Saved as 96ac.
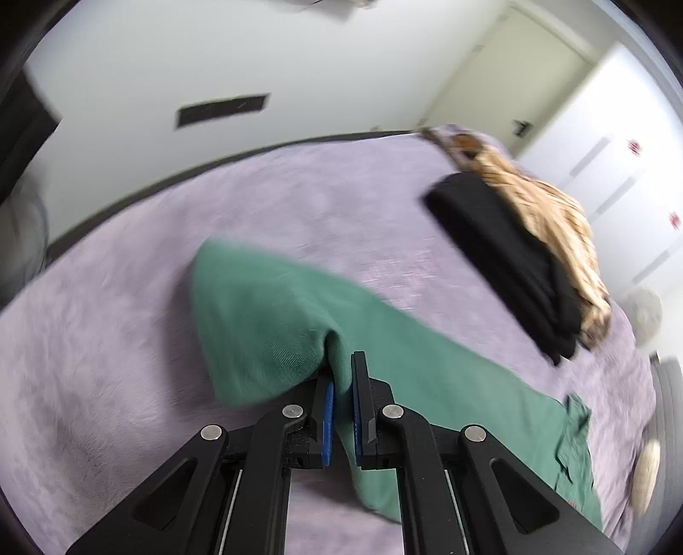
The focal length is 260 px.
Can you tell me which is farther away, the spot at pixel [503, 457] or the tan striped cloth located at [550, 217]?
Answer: tan striped cloth located at [550, 217]
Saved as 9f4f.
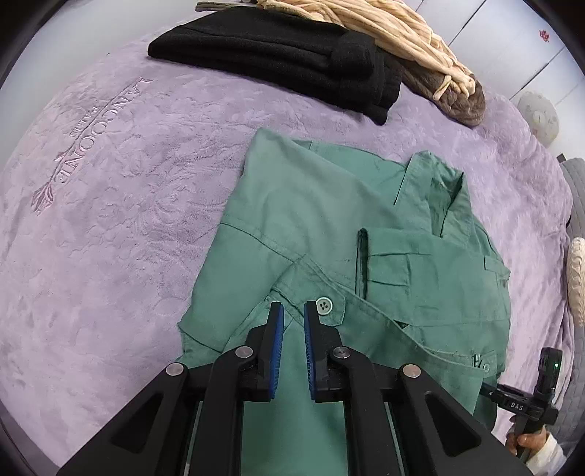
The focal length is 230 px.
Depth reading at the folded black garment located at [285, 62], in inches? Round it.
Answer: 9
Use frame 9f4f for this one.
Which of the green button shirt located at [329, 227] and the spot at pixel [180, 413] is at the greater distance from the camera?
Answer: green button shirt located at [329, 227]
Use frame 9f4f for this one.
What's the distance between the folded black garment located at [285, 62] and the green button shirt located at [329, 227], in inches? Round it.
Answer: 9
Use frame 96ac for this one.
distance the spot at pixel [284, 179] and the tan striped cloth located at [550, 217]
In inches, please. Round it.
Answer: 27
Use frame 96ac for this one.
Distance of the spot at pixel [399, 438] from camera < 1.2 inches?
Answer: no
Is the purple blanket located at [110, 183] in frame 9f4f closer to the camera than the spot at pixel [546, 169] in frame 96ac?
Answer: yes
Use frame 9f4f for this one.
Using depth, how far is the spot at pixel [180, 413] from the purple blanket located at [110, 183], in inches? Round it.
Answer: 10
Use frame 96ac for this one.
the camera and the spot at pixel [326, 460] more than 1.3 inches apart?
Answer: yes
